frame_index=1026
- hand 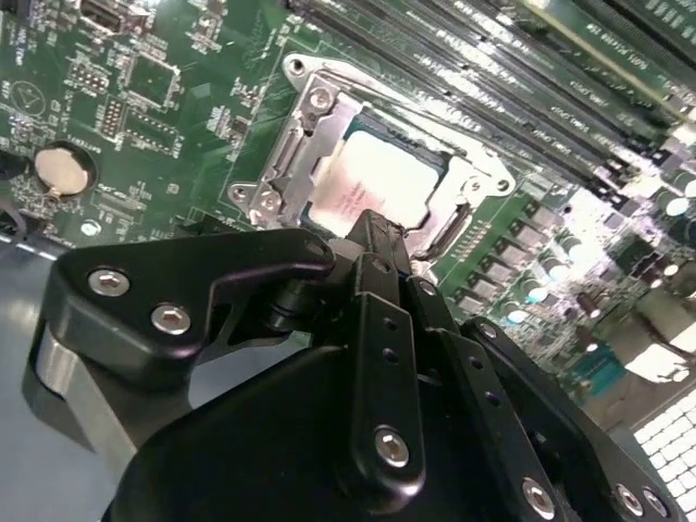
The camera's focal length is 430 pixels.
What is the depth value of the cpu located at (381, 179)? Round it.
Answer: That's 17cm.
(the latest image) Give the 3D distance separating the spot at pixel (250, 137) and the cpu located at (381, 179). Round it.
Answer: Close to 5cm.
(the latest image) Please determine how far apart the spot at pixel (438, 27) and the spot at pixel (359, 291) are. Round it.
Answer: Somewhere around 10cm.
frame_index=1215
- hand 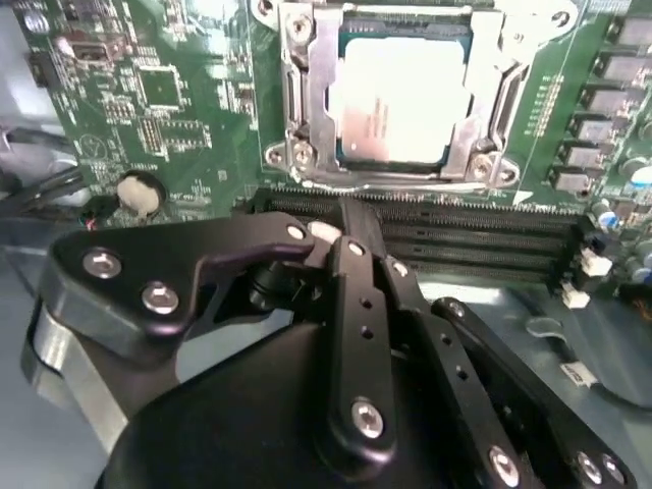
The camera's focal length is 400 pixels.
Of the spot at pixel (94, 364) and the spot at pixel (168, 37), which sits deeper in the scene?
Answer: The spot at pixel (168, 37) is further.
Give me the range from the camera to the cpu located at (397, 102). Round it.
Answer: Estimated at 14cm.
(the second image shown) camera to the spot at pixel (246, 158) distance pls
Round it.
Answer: That's 18cm.
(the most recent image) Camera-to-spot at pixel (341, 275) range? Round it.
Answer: I'd say 10cm.
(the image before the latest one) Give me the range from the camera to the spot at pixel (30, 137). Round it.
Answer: Depth: 17cm.
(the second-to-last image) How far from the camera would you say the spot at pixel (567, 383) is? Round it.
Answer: I'd say 24cm.
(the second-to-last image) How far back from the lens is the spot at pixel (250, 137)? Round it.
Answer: That's 17cm.
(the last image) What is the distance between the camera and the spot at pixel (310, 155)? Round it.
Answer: I'd say 16cm.
